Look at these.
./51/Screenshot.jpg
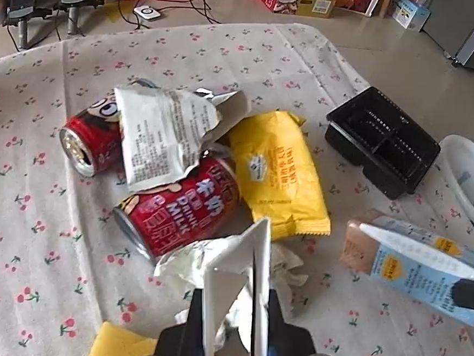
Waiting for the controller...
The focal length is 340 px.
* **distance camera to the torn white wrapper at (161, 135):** 23.3 centimeters
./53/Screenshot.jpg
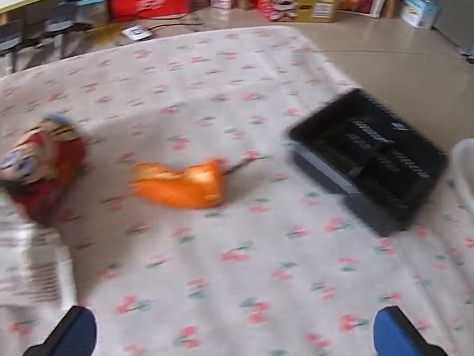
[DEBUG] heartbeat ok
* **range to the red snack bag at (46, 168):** 20.4 centimeters
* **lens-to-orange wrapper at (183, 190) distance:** 23.3 centimeters
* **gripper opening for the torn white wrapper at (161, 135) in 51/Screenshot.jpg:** 7.1 centimeters
